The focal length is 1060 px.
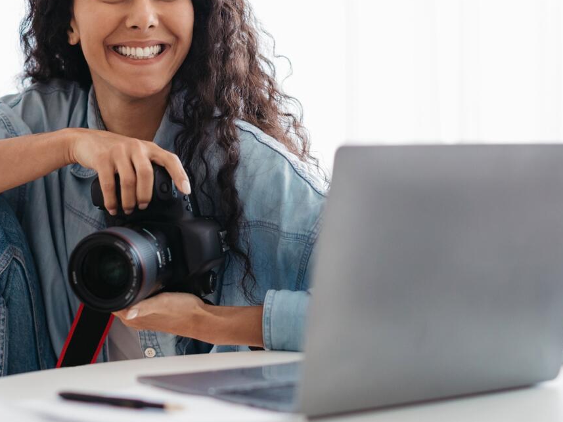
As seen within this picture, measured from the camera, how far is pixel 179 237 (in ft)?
3.68

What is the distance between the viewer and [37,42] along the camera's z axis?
68.5 inches

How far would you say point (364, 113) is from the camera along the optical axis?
111 inches

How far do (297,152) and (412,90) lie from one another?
1.12 metres

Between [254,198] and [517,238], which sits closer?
[517,238]

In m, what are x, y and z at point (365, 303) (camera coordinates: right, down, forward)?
(0.06, 0.07, 0.76)

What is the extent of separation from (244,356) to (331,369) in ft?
1.04

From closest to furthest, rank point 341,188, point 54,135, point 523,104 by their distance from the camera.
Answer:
point 341,188 → point 54,135 → point 523,104

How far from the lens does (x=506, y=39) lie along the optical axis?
2639mm

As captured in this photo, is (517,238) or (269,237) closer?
(517,238)

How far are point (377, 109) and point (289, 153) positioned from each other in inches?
53.1

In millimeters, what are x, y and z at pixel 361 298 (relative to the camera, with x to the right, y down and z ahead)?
(56, 62, 755)

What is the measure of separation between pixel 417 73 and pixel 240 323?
1.66m

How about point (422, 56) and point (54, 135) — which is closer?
point (54, 135)

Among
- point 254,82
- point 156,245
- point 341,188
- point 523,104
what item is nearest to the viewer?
point 341,188

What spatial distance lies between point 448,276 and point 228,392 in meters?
0.19

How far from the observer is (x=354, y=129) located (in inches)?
111

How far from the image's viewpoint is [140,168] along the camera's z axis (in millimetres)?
1140

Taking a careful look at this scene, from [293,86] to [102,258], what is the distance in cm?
190

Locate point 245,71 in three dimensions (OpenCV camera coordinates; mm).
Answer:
(-57, -221, 1673)

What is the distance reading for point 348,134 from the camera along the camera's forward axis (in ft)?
9.26

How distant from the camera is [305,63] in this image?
2.86 metres

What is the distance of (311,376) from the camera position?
2.48 feet
